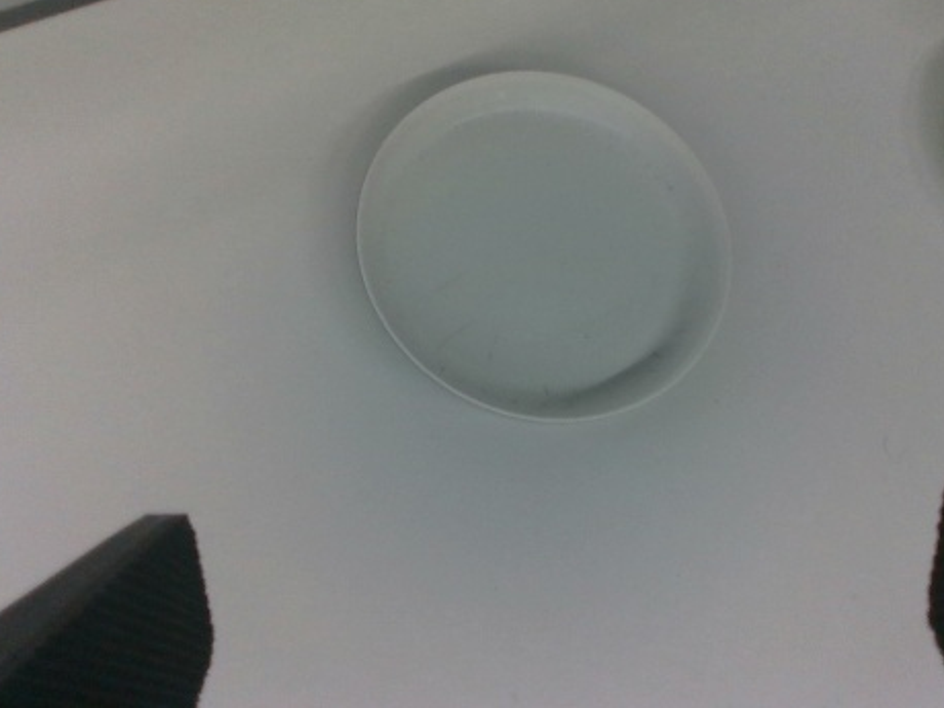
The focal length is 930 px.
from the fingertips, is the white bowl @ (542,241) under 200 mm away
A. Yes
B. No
B. No
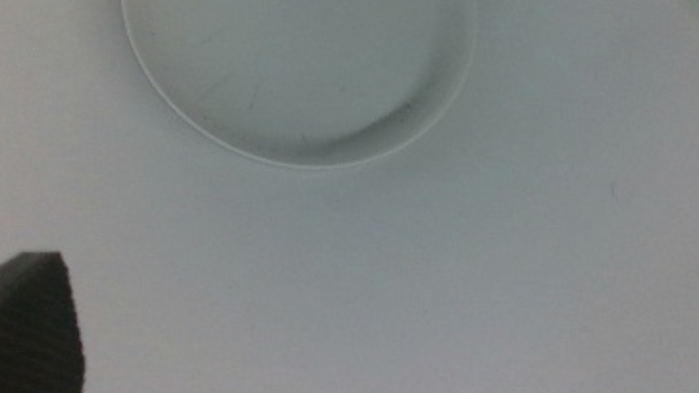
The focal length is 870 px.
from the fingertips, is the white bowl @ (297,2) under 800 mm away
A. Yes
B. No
A. Yes
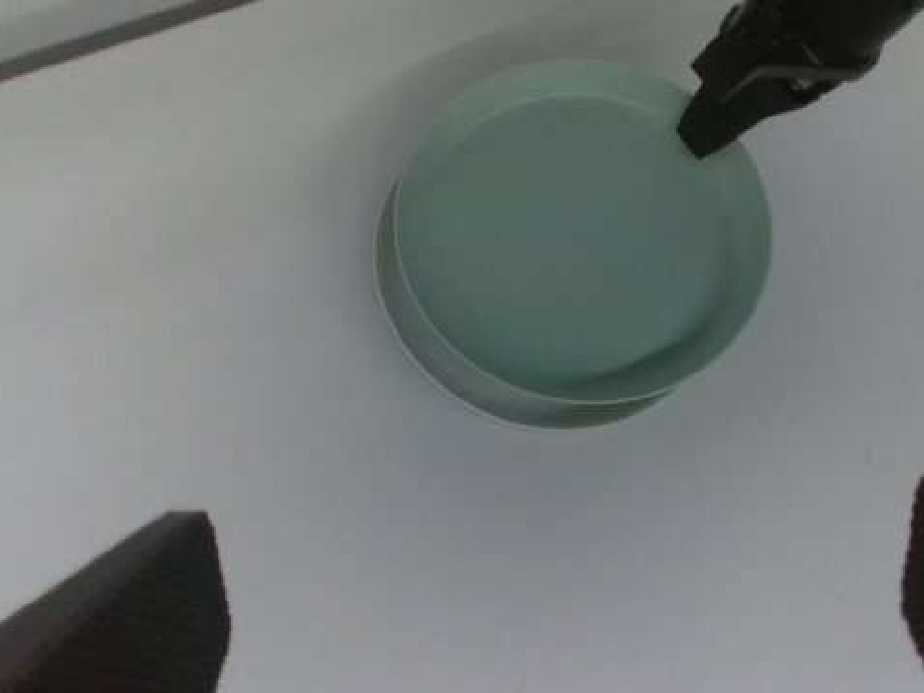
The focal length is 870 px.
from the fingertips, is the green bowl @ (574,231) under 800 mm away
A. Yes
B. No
A. Yes
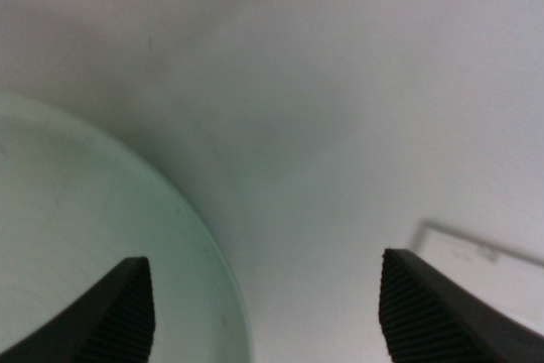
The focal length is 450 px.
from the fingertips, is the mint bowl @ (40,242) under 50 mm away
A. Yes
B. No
B. No
